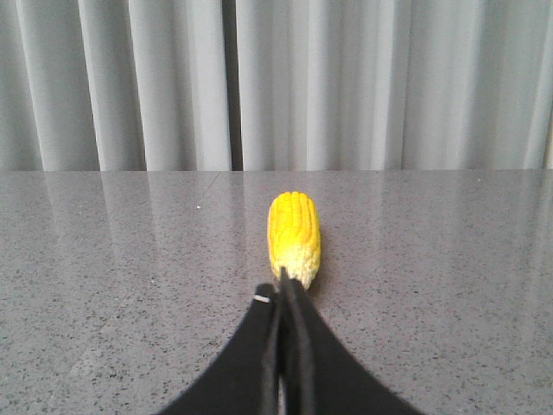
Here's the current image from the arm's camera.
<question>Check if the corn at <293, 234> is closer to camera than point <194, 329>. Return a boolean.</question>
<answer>False</answer>
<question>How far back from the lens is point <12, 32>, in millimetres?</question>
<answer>722 millimetres</answer>
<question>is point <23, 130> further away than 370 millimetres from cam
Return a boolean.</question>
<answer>True</answer>
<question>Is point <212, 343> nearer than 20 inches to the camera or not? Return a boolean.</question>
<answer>True</answer>
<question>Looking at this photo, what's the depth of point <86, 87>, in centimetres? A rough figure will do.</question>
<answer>76 centimetres</answer>
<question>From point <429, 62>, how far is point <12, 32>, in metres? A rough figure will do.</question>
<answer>0.70 metres</answer>
